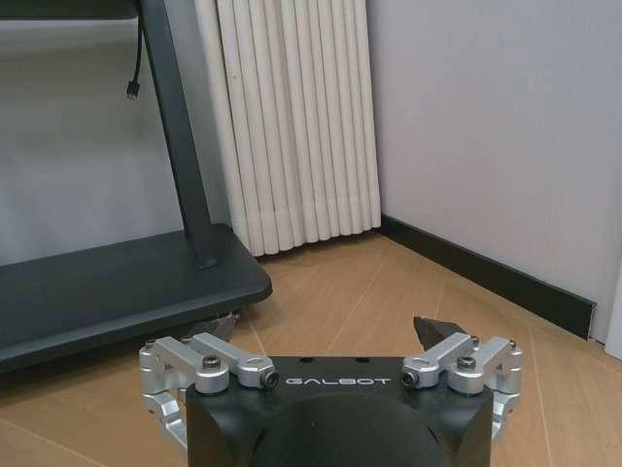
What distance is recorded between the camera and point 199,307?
58.4cm

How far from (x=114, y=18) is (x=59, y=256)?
0.527 meters

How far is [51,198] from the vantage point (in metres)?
0.869

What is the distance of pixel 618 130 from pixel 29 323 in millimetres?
858

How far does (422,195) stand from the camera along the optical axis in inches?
33.82

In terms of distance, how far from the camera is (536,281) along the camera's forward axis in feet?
2.002

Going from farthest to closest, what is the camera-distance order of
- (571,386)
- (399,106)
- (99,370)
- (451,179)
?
1. (399,106)
2. (451,179)
3. (99,370)
4. (571,386)

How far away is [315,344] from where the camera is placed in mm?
600

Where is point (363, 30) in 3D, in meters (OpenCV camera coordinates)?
(0.132, -0.467, 0.855)

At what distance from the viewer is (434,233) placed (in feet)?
2.777

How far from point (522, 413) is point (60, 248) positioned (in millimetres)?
973

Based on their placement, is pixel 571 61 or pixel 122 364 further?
pixel 122 364

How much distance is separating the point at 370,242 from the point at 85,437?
73.6 cm

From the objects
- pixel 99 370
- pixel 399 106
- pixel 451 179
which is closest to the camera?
pixel 99 370

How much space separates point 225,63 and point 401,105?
0.394 meters

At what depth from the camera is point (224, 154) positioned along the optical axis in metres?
0.818

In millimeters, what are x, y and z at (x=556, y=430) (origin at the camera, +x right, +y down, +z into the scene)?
(274, 211, 410)

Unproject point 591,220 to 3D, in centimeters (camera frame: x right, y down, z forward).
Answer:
(39.2, -2.3, 51.5)

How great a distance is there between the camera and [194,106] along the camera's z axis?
34.67 inches

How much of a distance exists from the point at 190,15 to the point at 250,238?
51.7 cm

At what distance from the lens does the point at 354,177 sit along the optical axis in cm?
94.2

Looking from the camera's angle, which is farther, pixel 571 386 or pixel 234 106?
pixel 234 106

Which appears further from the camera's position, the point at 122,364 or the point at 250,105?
the point at 250,105
